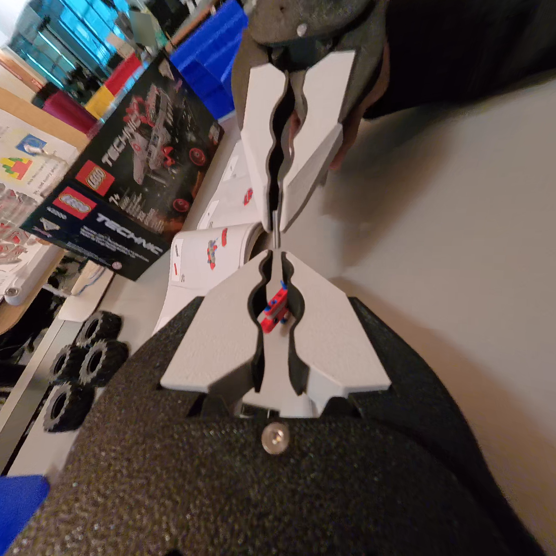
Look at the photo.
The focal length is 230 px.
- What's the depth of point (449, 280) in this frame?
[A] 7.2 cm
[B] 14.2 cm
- [B] 14.2 cm
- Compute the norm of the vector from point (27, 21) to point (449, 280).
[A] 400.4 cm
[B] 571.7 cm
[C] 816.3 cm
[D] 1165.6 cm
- [C] 816.3 cm
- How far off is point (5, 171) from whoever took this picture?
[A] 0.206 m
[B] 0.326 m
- [B] 0.326 m
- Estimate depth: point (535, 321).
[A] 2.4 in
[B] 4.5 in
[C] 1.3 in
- [B] 4.5 in
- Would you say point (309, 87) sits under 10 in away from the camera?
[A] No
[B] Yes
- [B] Yes
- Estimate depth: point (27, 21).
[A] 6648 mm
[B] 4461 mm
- [B] 4461 mm
